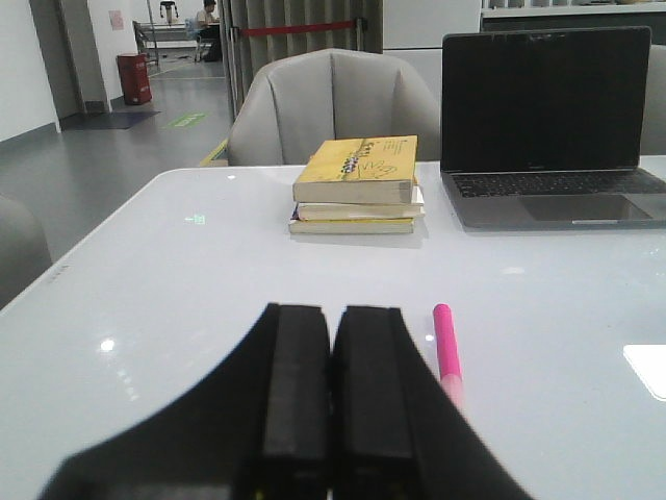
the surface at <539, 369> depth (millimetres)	388
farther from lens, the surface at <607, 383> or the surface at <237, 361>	surface at <607, 383>
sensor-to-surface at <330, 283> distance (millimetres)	521
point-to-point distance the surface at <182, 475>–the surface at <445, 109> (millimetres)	777
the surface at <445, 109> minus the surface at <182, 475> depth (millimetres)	724
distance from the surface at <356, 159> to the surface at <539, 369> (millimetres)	385
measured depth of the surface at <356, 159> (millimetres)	694
